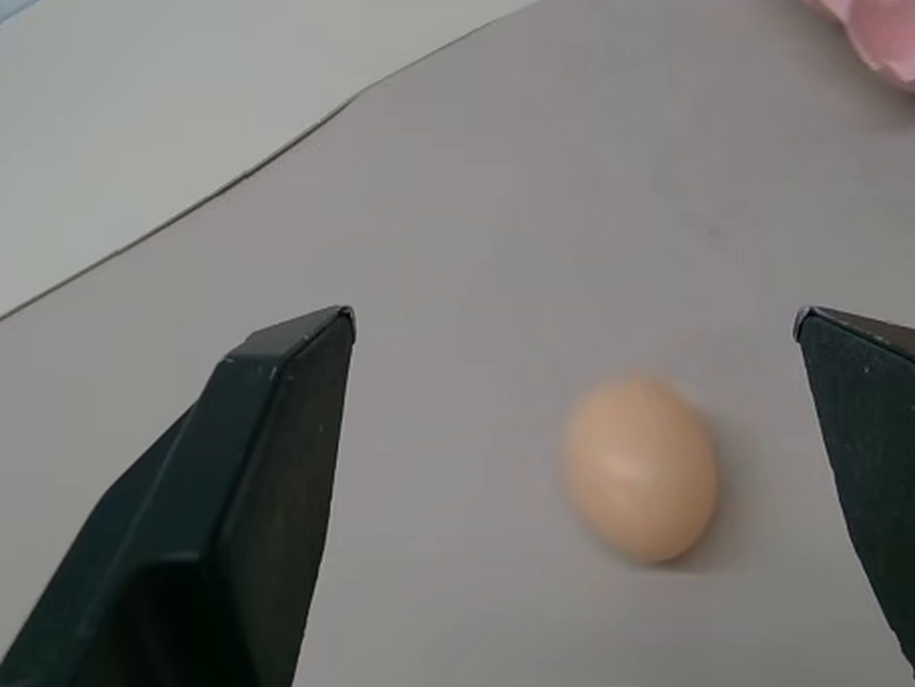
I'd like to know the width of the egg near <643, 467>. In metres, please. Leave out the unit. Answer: 0.038
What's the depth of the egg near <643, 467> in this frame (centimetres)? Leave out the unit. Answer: 18.6
